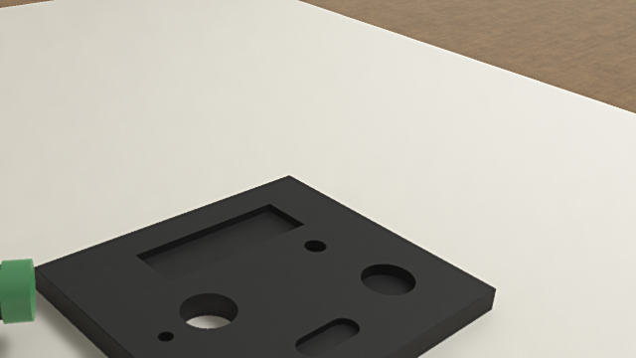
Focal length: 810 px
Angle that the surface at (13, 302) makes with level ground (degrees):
76°
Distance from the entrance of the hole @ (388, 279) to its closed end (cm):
0.8 cm
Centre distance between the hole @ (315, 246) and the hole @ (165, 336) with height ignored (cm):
11.7 cm
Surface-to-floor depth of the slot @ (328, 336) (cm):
0.4 cm
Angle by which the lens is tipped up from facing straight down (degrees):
63°
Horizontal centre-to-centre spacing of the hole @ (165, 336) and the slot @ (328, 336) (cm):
7.9 cm
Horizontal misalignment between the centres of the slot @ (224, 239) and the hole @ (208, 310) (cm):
6.9 cm
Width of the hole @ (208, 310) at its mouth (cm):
3.0 cm
